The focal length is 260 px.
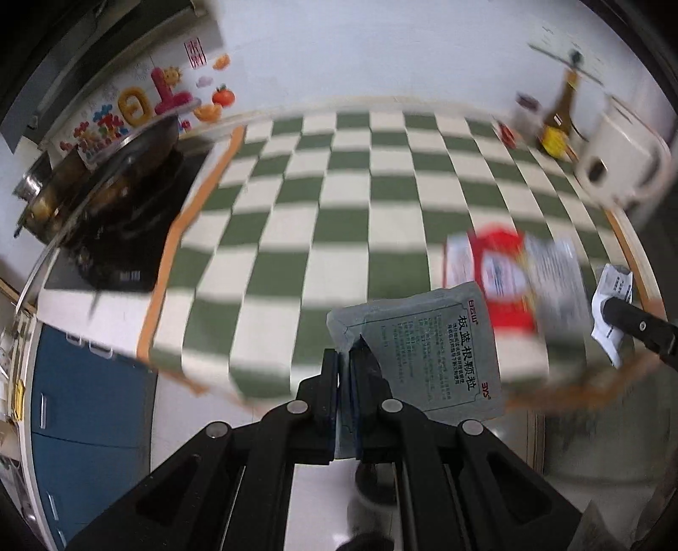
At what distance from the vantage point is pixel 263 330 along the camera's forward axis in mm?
274

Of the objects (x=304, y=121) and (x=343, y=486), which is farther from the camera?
(x=343, y=486)

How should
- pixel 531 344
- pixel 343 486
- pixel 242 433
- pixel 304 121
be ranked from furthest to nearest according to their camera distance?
pixel 343 486 → pixel 304 121 → pixel 531 344 → pixel 242 433

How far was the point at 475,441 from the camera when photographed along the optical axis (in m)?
0.055

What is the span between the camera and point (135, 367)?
96.8cm

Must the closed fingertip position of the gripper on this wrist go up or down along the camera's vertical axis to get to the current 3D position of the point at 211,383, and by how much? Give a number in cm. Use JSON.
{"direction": "down", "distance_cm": 7.8}

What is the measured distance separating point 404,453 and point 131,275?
0.490 metres

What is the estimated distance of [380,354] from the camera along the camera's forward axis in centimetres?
11.5

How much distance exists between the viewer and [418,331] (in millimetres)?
113

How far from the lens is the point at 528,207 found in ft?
1.027

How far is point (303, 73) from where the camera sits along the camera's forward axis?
1.334ft

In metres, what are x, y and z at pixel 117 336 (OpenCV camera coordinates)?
(-0.369, 0.073, 0.311)

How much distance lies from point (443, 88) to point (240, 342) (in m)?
0.634

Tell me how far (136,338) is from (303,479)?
93.3cm

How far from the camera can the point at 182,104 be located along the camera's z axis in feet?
1.416

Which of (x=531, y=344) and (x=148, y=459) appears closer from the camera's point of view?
(x=531, y=344)

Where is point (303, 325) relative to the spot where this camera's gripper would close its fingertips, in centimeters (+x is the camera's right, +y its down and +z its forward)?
(-3.6, 0.0, 14.2)

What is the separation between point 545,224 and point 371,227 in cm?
28.3

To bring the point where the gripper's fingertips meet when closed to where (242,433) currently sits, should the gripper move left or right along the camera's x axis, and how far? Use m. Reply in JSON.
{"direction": "left", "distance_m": 0.028}

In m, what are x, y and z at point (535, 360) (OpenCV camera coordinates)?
(0.223, 0.076, 0.221)

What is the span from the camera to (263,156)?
43.7 cm

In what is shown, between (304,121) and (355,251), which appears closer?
(355,251)

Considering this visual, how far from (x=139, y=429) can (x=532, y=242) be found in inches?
65.35

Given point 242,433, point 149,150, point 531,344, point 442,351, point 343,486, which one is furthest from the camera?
point 343,486

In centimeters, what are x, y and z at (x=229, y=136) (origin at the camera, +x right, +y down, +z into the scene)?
(-26.4, -38.1, 50.9)

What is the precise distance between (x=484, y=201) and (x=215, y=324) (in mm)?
410

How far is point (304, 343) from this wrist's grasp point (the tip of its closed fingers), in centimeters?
13.8
